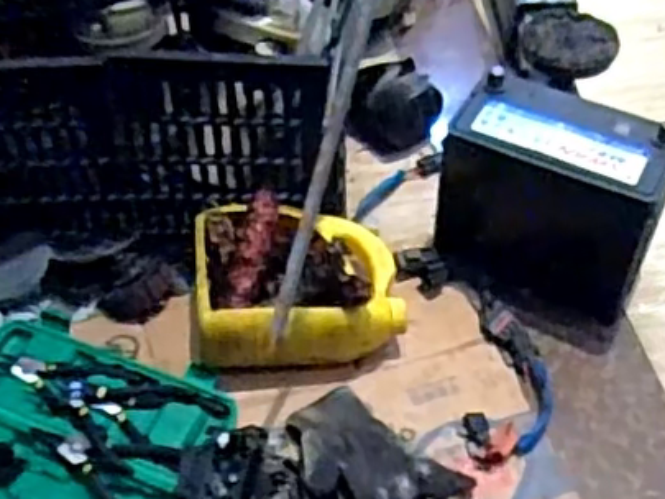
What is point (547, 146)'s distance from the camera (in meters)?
0.967

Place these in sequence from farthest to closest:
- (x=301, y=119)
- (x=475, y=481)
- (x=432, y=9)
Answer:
(x=432, y=9) → (x=301, y=119) → (x=475, y=481)

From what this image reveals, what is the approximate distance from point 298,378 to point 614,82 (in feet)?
2.489

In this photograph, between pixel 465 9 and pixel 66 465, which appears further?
pixel 465 9

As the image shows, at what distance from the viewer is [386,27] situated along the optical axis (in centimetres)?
146.3

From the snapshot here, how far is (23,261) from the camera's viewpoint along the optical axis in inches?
43.43

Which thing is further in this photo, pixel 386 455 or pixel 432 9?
pixel 432 9

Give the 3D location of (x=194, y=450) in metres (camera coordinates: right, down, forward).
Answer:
(-0.130, 0.190, 0.877)

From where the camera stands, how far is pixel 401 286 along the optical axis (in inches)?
43.08

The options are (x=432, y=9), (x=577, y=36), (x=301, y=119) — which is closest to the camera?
(x=301, y=119)

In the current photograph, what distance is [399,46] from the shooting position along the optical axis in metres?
1.474

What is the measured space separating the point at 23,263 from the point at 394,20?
27.76 inches

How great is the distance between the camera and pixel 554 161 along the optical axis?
0.966 meters

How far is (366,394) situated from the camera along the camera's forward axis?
3.219ft

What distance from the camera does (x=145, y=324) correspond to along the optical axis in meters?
1.059

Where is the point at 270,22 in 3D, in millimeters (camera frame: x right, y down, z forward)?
(-73, -267, 1088)

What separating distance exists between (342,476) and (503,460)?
0.556ft

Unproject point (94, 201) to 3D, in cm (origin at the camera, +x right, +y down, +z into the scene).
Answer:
(-28.3, -5.8, 110.4)

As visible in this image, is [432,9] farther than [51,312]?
Yes

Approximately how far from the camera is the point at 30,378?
3.263 ft

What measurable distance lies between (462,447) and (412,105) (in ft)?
1.674

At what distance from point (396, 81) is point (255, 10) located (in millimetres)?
213

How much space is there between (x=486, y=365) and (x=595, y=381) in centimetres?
12.0
